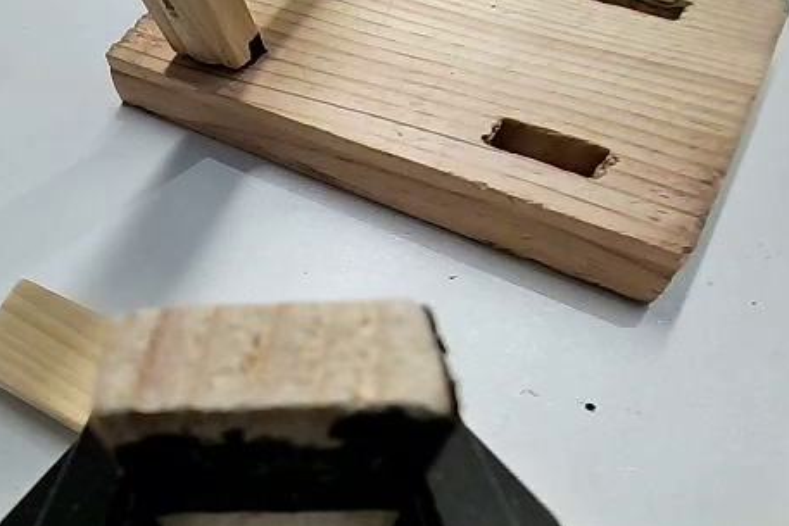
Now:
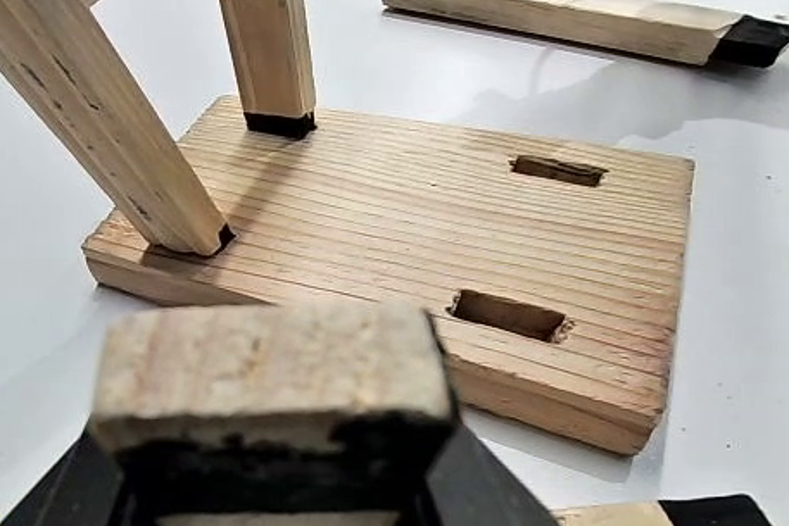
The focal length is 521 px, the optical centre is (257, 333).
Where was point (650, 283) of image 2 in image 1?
[710, 124]
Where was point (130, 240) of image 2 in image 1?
[156, 50]
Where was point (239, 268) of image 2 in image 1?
[268, 84]
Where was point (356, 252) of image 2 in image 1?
[395, 75]
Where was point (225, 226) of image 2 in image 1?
[257, 37]
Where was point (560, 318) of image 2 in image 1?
[604, 153]
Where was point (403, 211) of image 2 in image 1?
[454, 33]
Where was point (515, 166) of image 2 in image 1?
out of view
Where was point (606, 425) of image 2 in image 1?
[628, 264]
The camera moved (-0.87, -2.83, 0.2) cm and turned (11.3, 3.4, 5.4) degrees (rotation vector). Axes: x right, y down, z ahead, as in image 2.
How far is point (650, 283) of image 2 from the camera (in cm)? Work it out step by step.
Match in image 1: (710, 124)
Lens distortion: small
Without the rotation = (710, 124) rotated by (-11.3, -3.4, -5.4) degrees = (619, 207)
Shift in y = 207 − 283 = -76 px
Pixels from centre = 207 − 333 = -126 px
Depth = (focal length × move down − pixels from centre × move ahead) ÷ shift = (521 × (-2.83) − (-126) × 0.2) ÷ (-76) = (-1474.43 − (-25.2)) ÷ (-76) = -1449.23 ÷ (-76) = 19.1 cm
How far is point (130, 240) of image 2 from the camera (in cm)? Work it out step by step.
Match in image 1: (156, 50)
Lens distortion: small
Without the rotation = (156, 50) rotated by (-11.3, -3.4, -5.4) degrees = (113, 180)
Shift in y = 180 − 240 = -60 px
Pixels from centre = 180 − 333 = -153 px
Depth = (focal length × move down − pixels from centre × move ahead) ÷ shift = (521 × (-2.83) − (-153) × 0.2) ÷ (-60) = (-1474.43 − (-30.6)) ÷ (-60) = -1443.83 ÷ (-60) = 24.1 cm
